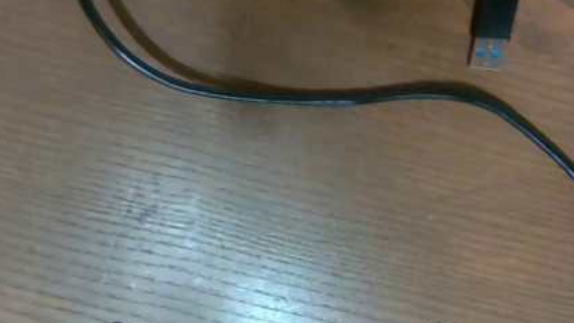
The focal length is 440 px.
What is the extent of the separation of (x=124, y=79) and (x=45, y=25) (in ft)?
0.12

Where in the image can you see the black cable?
[361, 96]

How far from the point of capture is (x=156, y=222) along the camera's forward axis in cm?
20.1

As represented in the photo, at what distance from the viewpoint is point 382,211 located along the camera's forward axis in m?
0.21

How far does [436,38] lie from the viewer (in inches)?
7.65

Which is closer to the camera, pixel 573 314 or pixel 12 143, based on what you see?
pixel 12 143

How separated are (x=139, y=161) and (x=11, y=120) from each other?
0.185 feet

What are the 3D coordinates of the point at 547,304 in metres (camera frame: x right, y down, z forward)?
(0.134, 0.074, 0.222)

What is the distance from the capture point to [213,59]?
0.19m

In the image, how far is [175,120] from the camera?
19.4 centimetres

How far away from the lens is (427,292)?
8.52 inches

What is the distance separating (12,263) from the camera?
0.20 metres

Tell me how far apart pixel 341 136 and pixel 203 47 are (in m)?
0.07

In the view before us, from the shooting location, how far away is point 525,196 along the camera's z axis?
0.21m

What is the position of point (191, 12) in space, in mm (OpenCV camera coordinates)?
(-39, -61, 186)
